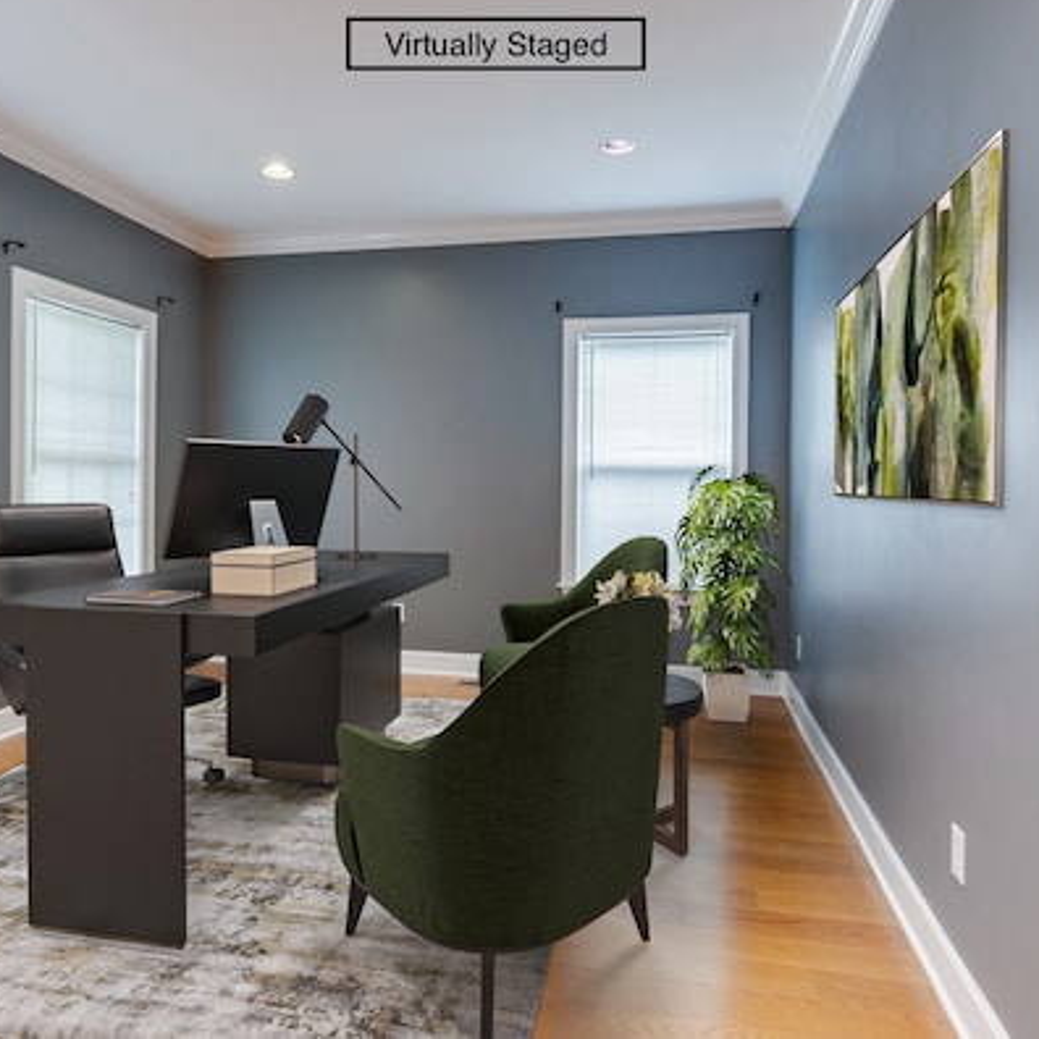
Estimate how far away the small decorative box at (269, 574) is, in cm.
223.6
